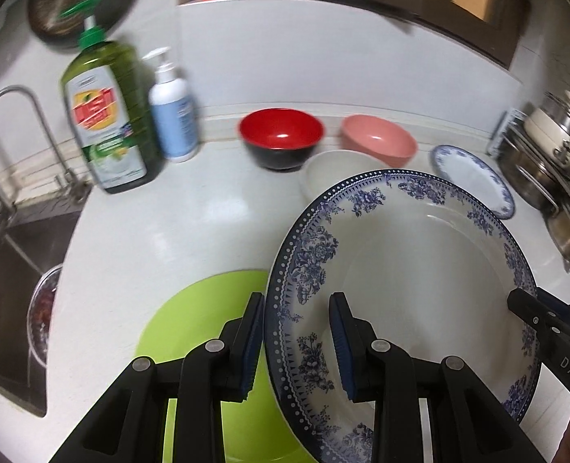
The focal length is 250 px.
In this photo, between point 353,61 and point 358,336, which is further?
point 353,61

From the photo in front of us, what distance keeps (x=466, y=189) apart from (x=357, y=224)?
0.370 metres

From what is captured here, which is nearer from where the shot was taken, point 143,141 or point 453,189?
point 453,189

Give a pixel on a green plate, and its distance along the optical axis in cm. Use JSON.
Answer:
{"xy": [203, 325], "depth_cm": 20.6}

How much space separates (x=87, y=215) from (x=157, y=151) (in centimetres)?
14.6

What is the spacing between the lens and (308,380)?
103mm

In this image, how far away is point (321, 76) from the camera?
0.346 metres

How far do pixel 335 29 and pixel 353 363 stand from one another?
16.00 inches

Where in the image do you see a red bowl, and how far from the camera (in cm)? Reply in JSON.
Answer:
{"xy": [282, 137], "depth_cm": 36.5}

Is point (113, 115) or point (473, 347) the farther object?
point (113, 115)

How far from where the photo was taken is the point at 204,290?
0.719 feet

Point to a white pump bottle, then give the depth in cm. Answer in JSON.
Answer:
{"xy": [172, 110], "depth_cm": 28.6}

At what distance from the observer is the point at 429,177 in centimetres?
17.2

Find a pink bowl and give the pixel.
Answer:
[378,145]

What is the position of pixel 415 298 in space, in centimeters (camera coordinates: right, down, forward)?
(8.6, 4.4, 14.5)

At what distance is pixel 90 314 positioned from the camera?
0.205 meters

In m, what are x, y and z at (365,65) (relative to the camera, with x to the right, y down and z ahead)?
(0.130, -0.276, 0.331)

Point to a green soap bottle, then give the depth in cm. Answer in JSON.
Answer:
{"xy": [105, 114], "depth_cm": 21.8}

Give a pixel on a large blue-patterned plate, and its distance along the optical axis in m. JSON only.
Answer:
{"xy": [414, 260], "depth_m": 0.157}

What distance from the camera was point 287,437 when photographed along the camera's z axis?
15.6cm

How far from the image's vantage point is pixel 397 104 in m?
0.394

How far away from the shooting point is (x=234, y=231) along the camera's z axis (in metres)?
0.286

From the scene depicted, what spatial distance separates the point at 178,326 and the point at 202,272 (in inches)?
2.63
